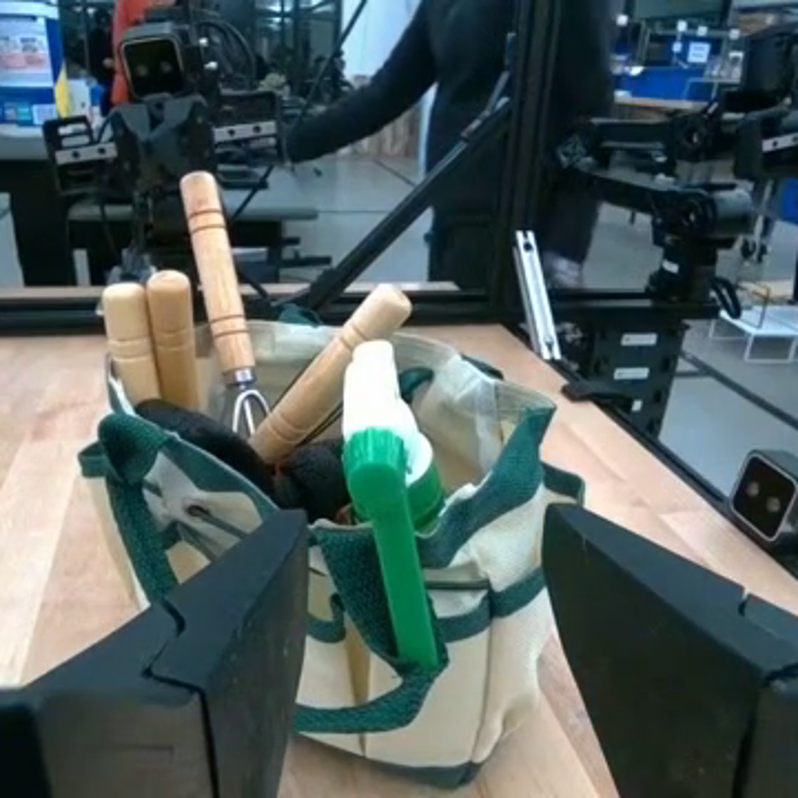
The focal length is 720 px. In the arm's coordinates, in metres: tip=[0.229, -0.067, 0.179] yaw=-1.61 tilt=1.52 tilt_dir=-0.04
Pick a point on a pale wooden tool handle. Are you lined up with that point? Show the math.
Pale wooden tool handle: at (198, 185)
Where the gripper would land if it went straight down: below the picture
Offset right in the picture ≈ -0.084 m
Offset up in the picture ≈ 0.249 m
Picture right, in the arm's axes = (cos(yaw), sin(yaw)) = (cos(-1.61), sin(-1.61)) = (-0.039, -0.999)
Picture up, in the arm's axes = (-sin(yaw), cos(yaw)) = (0.999, -0.039)
Move = offset right · picture right + offset up · picture up = -0.084 · (-0.039, -0.999) + 0.249 · (0.999, -0.039) = (0.252, 0.074) m
New position = tip + move = (0.229, -0.067) + (0.252, 0.074) = (0.481, 0.007) m
Distance to move = √(0.252² + 0.074²) = 0.263 m
Lined up (within 0.02 m)? 0.263 ≥ 0.02, so no
